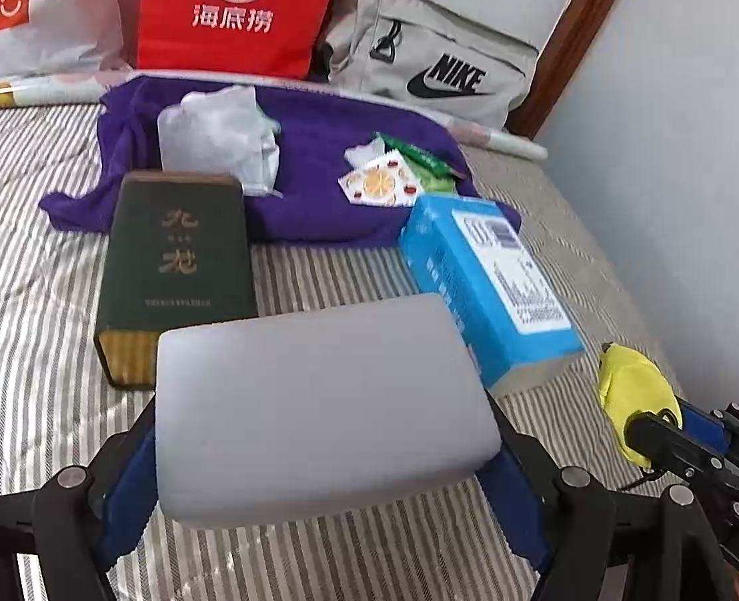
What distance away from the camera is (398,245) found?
0.350 m

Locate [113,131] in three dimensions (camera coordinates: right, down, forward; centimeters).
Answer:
(-20.7, -13.9, 26.8)

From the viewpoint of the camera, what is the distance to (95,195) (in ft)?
0.733

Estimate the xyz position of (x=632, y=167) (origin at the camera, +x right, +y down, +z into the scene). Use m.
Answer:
(0.470, -0.224, 0.587)

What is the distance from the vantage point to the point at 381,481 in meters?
0.085

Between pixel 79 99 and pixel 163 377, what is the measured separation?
41.1cm

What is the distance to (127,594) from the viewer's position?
131 mm

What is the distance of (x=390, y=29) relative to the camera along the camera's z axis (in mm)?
451

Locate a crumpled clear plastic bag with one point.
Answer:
[223, 139]

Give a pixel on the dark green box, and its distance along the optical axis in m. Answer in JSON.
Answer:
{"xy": [180, 269], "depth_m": 0.183}

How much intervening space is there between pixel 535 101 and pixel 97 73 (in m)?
0.769

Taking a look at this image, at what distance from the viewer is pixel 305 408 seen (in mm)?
91

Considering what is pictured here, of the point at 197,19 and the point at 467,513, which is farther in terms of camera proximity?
the point at 197,19

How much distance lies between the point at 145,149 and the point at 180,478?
0.297 m

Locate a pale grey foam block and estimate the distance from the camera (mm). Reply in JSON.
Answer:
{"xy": [323, 409], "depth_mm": 92}

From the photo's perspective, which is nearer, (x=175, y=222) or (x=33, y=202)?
(x=175, y=222)

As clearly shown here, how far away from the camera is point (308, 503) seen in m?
0.082

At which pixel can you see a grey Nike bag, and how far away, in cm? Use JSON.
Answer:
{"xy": [437, 62], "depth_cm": 47.9}

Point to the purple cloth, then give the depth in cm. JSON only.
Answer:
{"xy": [317, 142], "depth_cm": 40.9}

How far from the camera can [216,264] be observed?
193 millimetres

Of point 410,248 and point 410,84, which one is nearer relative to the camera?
point 410,248

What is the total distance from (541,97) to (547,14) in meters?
0.178
